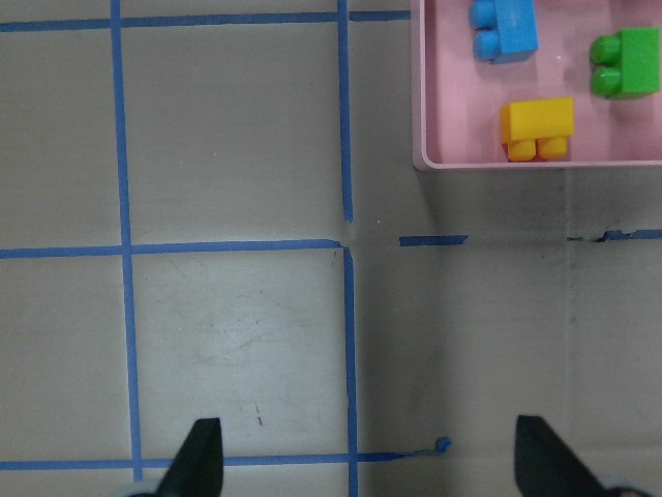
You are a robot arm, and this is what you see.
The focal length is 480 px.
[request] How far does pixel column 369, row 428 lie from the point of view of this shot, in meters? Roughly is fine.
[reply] 0.53 m.
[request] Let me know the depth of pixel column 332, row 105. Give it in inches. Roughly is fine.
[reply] 20 in.
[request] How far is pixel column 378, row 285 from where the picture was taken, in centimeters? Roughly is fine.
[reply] 52 cm.
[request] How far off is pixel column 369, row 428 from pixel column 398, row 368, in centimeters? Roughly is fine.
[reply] 7 cm.
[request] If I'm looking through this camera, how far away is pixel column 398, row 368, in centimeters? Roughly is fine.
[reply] 53 cm.
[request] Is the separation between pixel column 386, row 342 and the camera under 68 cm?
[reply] Yes.
